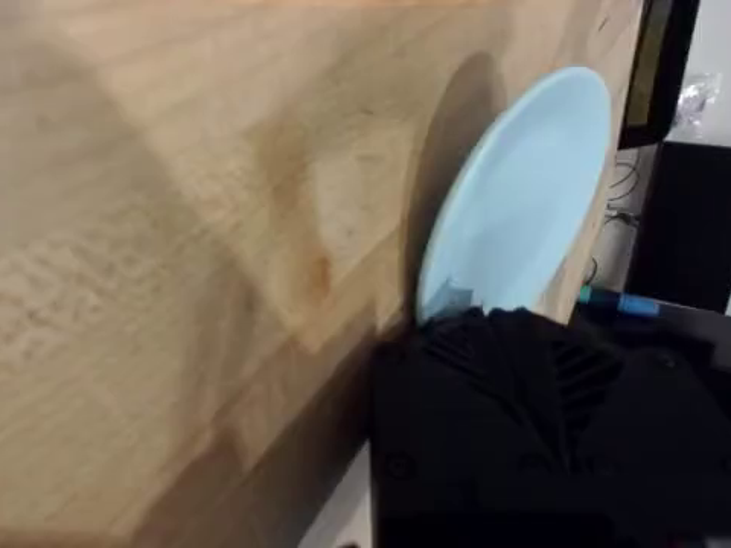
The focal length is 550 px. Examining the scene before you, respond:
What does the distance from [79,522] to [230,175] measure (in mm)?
57

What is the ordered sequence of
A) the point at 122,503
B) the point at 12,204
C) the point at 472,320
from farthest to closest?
the point at 472,320
the point at 122,503
the point at 12,204

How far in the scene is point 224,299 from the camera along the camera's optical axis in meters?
0.098

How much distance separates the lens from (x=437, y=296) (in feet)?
0.573

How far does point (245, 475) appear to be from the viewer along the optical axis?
0.376 feet

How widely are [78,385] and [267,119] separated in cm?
5.3

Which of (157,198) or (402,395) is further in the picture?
(402,395)

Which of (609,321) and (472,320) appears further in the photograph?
(609,321)

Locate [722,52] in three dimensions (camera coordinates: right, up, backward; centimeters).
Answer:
(124.6, 77.3, -196.2)

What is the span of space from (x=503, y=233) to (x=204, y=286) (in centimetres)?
13.2

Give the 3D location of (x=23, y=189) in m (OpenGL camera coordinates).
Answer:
(-0.039, 0.010, -0.063)

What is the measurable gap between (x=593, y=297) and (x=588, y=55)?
2.055 meters

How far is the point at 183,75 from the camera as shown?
3.14 inches

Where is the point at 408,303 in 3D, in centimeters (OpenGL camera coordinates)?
(1.3, -0.9, -17.2)

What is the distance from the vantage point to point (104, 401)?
0.079 meters

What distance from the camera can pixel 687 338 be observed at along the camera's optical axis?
209.8 cm

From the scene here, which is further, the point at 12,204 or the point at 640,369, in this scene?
the point at 640,369

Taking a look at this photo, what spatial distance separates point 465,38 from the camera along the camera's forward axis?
6.92 inches

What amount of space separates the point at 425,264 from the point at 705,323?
2.377 m

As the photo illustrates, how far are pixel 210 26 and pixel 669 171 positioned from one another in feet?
7.531

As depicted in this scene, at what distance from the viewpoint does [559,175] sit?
0.202m

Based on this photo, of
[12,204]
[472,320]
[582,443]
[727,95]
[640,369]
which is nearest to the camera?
[12,204]

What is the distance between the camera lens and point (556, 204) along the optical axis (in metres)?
0.208
